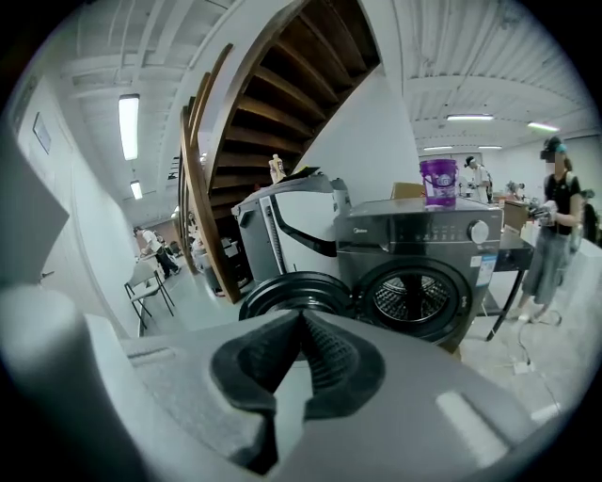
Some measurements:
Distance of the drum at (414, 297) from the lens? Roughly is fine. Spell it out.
seven hundred thirty-one millimetres

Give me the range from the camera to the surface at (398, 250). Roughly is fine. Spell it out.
four hundred eleven millimetres

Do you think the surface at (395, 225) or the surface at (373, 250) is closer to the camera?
the surface at (395, 225)

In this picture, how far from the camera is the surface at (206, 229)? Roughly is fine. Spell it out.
one thousand two hundred ninety-six millimetres

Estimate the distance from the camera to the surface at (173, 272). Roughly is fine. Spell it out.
three thousand ninety-seven millimetres

